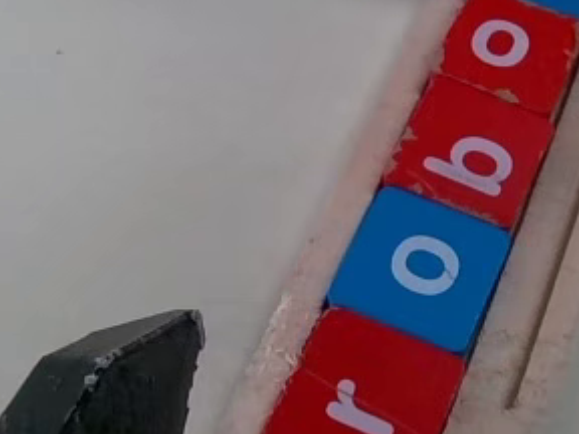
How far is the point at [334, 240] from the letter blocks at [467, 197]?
3.0 cm
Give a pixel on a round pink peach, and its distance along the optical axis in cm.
not visible
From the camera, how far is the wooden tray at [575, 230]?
17.1 cm
